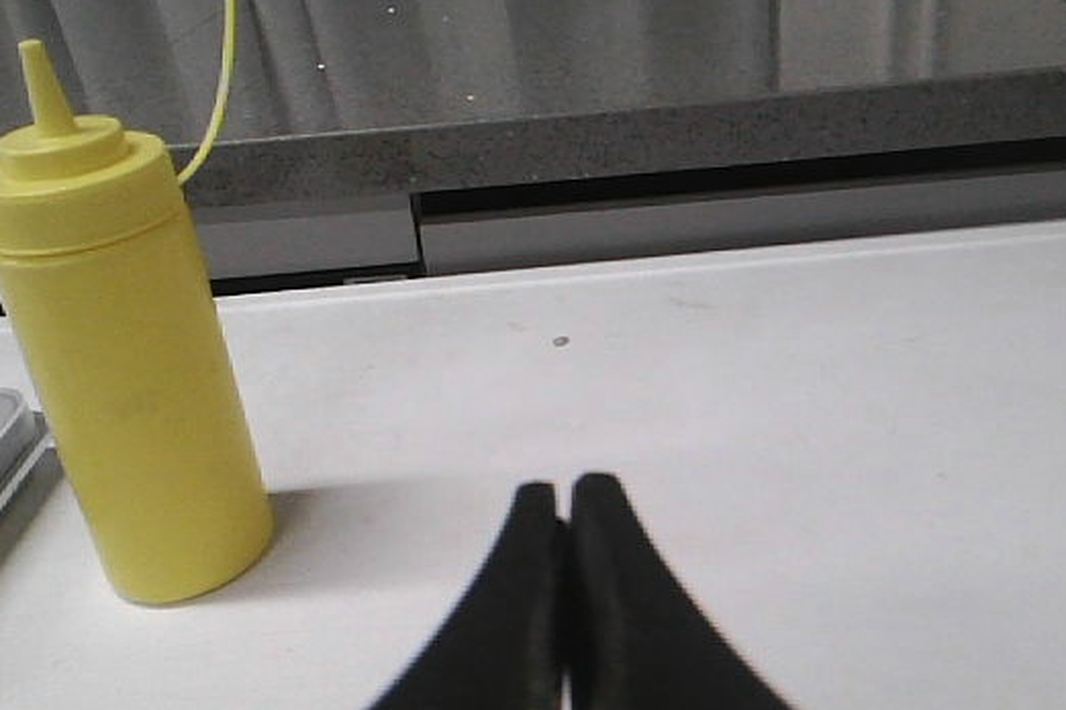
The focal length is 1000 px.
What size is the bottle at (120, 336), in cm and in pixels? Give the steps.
True size ≈ 19.9 cm
Endpoints: (22, 43), (205, 591)
Size in the image = √((205 - 22)² + (591 - 43)²) = 578 px
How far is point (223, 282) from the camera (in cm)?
61.9
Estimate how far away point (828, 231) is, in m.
0.612
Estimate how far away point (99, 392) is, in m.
0.326
